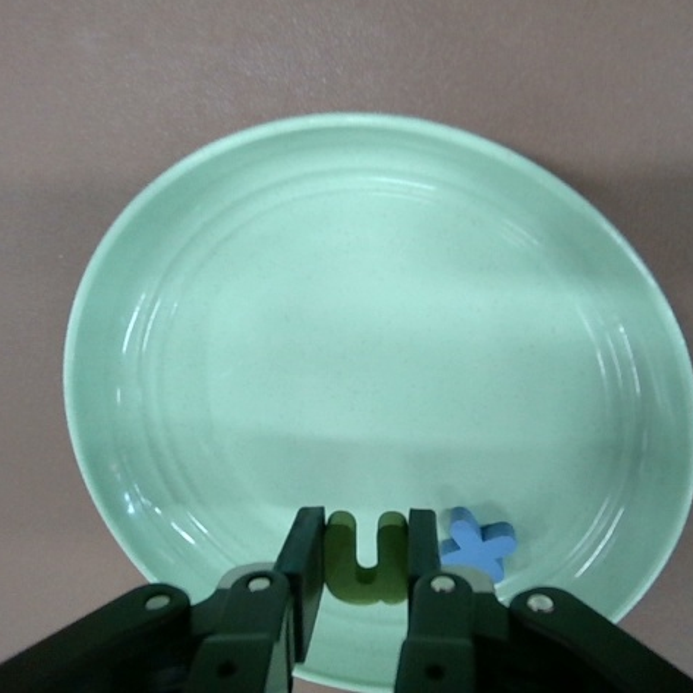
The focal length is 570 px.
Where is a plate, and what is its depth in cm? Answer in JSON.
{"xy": [368, 312], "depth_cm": 18.6}
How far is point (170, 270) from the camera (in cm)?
18.6
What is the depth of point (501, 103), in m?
0.164
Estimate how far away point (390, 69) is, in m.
0.165
